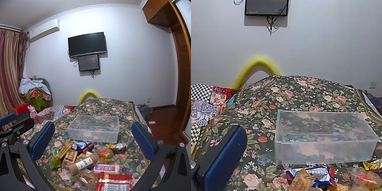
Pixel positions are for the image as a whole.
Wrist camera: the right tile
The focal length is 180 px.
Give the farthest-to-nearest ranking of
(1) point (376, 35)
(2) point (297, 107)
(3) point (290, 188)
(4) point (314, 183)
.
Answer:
(1) point (376, 35) > (2) point (297, 107) > (4) point (314, 183) > (3) point (290, 188)

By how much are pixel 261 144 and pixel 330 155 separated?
0.187 metres

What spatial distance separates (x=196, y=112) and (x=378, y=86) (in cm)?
190.1

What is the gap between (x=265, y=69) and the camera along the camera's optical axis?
175.8 cm

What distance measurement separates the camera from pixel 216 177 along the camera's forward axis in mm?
85

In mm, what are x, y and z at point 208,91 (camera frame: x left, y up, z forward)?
(523, 15, 1133)

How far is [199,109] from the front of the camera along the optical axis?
1057mm

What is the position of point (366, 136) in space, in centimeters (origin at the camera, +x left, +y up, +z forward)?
(-21.2, -11.7, 45.6)

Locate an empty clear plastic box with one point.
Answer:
(325, 139)

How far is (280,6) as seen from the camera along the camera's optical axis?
4.820ft

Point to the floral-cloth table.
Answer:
(251, 120)

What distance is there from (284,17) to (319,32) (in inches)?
14.47

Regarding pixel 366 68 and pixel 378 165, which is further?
pixel 366 68

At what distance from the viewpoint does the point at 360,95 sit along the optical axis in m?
0.915

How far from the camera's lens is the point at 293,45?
5.557 ft

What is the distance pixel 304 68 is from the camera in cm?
179.7

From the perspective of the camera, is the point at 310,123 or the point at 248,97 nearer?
the point at 310,123

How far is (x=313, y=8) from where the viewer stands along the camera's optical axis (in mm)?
1555

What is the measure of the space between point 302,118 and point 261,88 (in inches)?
16.87
